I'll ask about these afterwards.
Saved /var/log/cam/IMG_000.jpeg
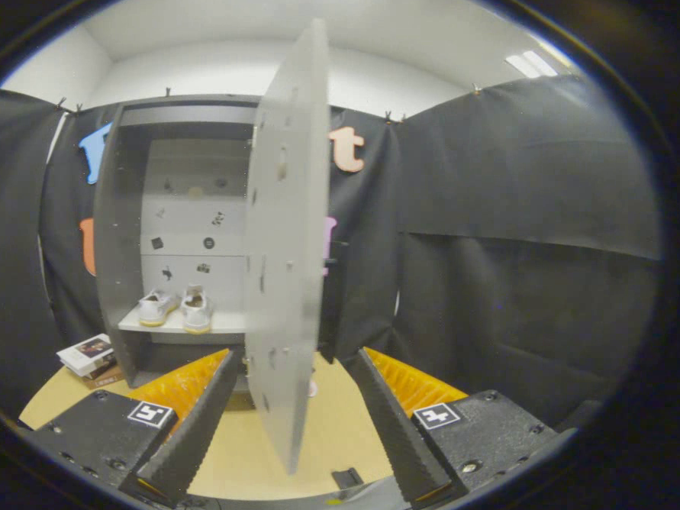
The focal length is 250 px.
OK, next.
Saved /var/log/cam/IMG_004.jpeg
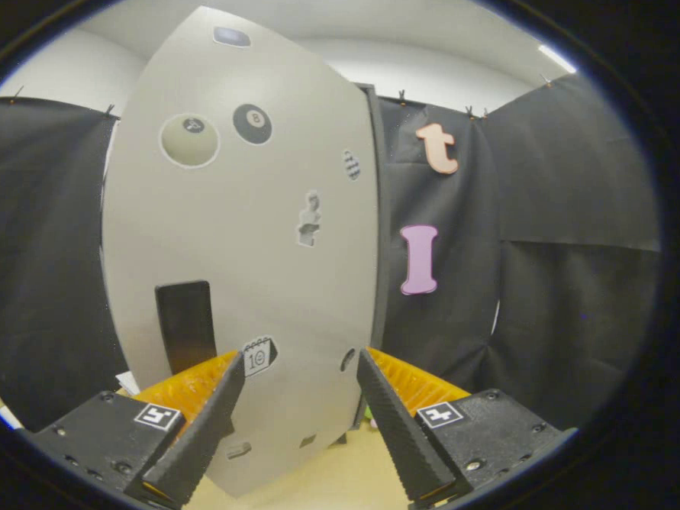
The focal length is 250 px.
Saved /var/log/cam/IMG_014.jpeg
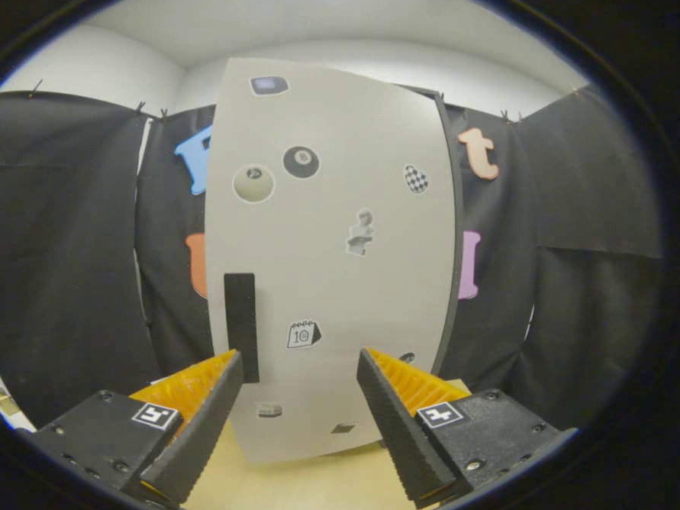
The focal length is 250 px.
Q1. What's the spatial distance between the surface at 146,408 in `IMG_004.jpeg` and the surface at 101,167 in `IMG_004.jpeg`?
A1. 151.6 centimeters

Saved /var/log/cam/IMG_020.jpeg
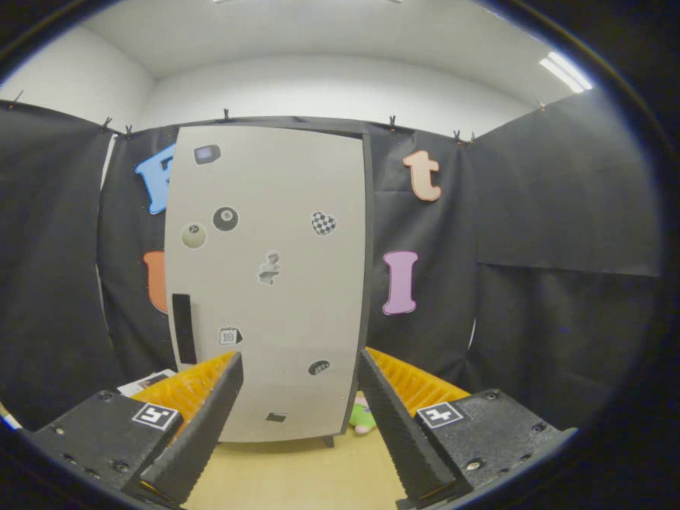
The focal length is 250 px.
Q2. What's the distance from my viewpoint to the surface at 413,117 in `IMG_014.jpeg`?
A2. 33.9 centimeters

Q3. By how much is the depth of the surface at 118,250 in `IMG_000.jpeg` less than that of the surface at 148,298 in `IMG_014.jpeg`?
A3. 52.7 centimeters

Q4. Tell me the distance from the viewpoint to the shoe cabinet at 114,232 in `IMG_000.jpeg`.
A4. 43.5 centimeters

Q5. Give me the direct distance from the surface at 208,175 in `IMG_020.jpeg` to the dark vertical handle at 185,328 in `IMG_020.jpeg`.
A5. 29.9 centimeters

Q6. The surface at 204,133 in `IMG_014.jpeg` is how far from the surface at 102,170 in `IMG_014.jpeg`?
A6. 58.6 centimeters

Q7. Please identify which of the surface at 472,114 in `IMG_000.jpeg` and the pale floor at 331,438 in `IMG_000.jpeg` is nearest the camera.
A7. The pale floor at 331,438 in `IMG_000.jpeg`

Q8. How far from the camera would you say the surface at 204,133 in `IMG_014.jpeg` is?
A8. 102.2 centimeters

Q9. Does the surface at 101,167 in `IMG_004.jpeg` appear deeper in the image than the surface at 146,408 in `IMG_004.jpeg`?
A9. Yes

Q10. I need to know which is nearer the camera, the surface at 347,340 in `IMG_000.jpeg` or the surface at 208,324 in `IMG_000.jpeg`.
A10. The surface at 208,324 in `IMG_000.jpeg`

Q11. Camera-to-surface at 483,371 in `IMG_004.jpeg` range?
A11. 103.0 centimeters

